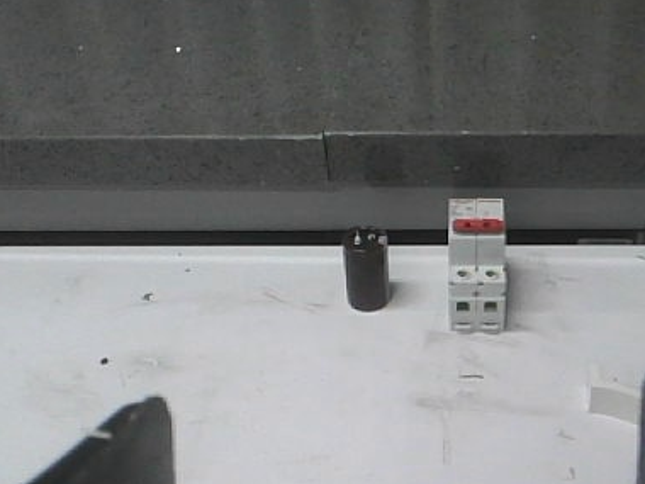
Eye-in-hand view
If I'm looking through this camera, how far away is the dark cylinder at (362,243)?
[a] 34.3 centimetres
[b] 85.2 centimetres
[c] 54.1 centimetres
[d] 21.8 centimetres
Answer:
c
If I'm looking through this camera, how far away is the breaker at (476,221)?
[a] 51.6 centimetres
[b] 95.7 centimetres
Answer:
a
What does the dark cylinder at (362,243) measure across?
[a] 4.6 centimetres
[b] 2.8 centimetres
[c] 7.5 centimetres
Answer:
b
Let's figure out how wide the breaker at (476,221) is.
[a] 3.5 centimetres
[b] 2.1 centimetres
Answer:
a
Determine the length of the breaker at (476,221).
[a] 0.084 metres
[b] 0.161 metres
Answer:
a
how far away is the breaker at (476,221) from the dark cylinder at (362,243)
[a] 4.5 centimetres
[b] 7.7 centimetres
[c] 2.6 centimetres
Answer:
b
